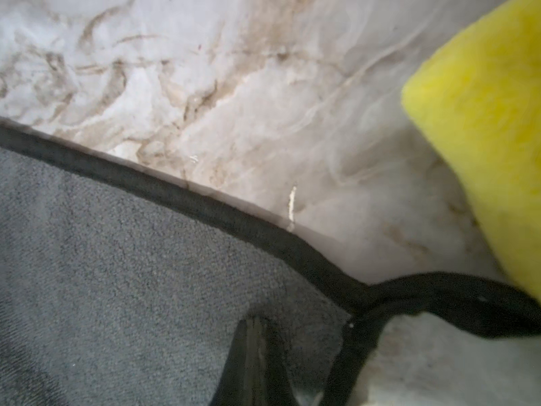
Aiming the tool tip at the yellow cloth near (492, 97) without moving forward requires 5 cm right and 8 cm up.
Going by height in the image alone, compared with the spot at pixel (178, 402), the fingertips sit higher.
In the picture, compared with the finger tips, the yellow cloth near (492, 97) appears higher.
